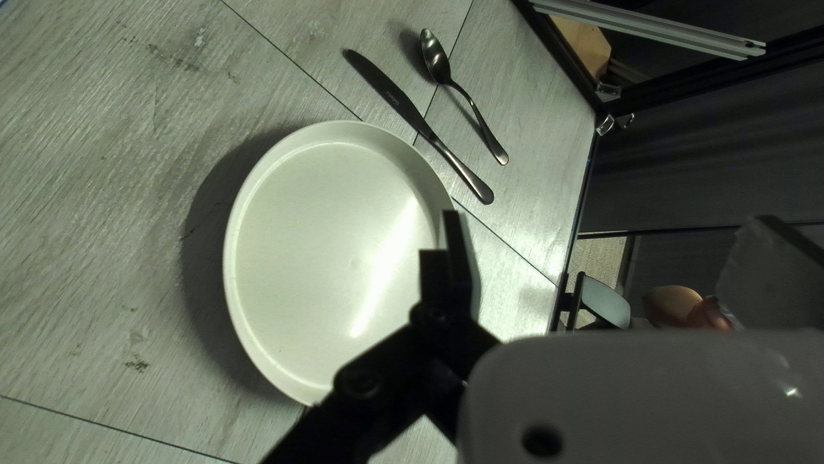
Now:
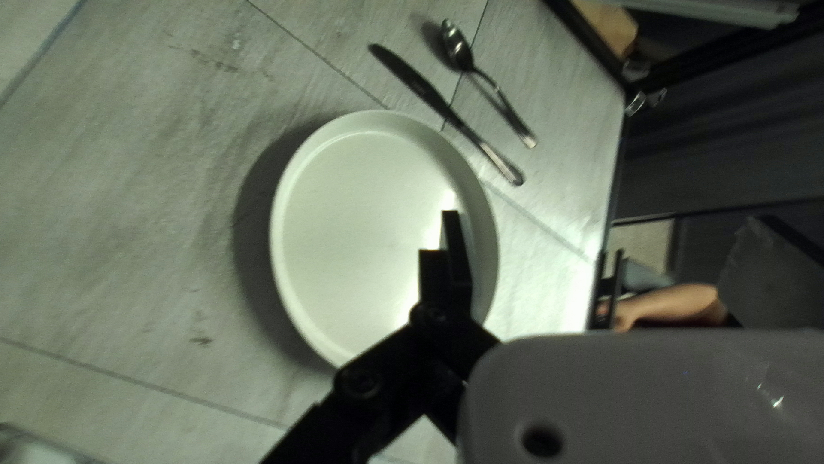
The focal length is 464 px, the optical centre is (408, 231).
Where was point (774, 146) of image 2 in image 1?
[730, 173]
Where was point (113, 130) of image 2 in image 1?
[49, 128]
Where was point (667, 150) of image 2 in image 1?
[630, 169]
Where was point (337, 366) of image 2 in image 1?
[289, 391]
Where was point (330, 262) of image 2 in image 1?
[287, 280]
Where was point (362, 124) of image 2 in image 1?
[331, 134]
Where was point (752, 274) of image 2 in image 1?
on the gripper
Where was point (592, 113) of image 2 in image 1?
[564, 133]
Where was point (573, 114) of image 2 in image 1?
[545, 134]
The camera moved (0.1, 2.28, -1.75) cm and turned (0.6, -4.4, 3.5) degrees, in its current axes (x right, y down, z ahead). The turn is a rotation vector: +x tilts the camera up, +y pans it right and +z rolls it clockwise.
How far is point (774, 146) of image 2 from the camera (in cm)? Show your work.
Same point in image 1: (730, 173)
Lens distortion: small
Without the rotation = (730, 173) rotated by (-0.6, 4.4, -3.5) degrees = (781, 153)
Shift in x = 781 - 774 = 7 px, too small to triangulate
Depth ≈ 129.2 cm
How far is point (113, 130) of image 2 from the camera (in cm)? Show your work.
Same point in image 1: (49, 128)
Lens distortion: small
Without the rotation = (49, 128) rotated by (-0.6, 4.4, -3.5) degrees = (98, 158)
Shift in y = 158 - 130 = 28 px
Pixels from centre = 158 - 231 = -73 px
Depth = (focal length · move down - pixels from centre · move ahead) / shift = (464 · 2.28 - (-73) · (-1.75)) / 28 = (1057.92 - 127.75) / 28 = 930.17 / 28 = 33.2 cm
